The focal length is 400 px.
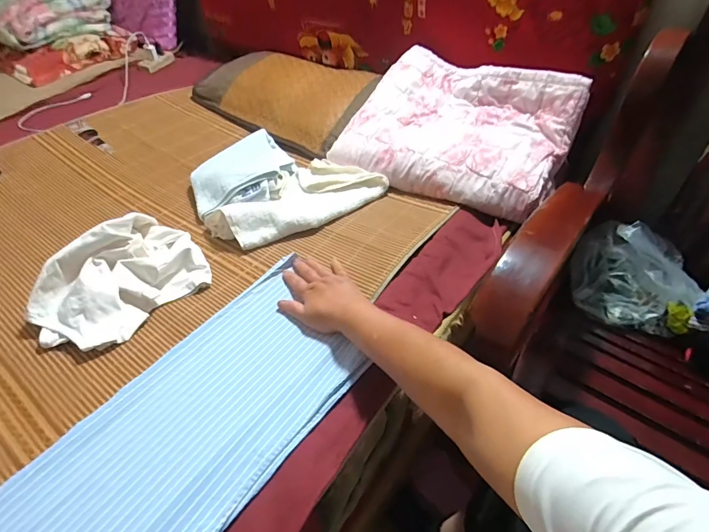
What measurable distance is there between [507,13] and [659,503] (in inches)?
36.48

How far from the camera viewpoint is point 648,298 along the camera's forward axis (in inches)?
29.00

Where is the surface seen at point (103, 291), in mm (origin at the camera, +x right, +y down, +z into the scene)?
(-367, 37, 585)

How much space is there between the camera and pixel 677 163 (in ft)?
2.62

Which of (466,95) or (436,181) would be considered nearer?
(436,181)

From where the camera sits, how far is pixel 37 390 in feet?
1.70

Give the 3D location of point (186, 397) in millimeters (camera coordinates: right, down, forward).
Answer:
(-216, 168, 513)

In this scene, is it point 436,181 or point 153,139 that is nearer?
point 436,181

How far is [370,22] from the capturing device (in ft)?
3.44

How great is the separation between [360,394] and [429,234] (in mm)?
315

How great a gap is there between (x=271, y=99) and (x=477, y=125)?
1.772ft

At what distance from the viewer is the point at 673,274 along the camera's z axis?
2.431 feet

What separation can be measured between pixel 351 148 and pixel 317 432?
597 millimetres

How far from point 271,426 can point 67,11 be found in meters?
1.71

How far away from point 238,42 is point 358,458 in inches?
54.67

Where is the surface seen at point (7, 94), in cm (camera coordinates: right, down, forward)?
(-110.2, -54.6, 127.5)

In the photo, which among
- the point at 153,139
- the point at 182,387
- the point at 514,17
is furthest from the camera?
the point at 153,139

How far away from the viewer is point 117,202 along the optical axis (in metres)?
0.86

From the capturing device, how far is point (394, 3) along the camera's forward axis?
3.197 ft

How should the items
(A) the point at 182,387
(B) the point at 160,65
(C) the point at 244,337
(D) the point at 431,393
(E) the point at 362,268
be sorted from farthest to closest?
(B) the point at 160,65 > (E) the point at 362,268 > (C) the point at 244,337 > (A) the point at 182,387 > (D) the point at 431,393

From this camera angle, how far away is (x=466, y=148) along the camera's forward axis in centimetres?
78.4

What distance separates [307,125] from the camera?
993 millimetres
